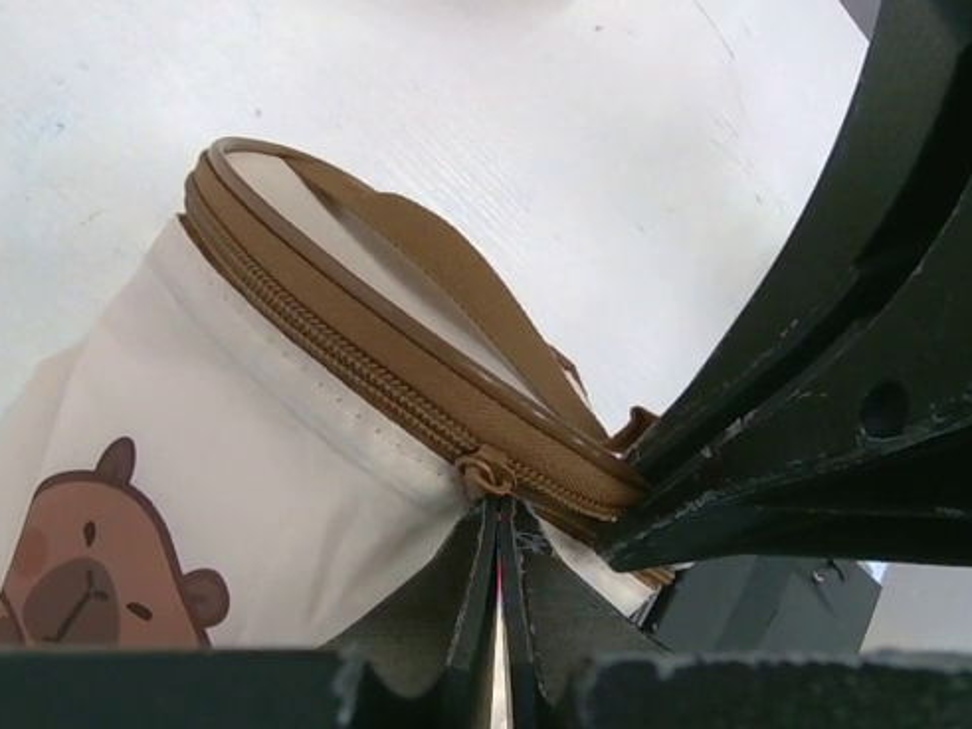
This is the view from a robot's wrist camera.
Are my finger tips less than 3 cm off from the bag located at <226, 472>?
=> nope
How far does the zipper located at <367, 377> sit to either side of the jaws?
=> 2.4 cm to the left
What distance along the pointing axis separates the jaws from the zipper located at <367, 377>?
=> about 1.5 cm
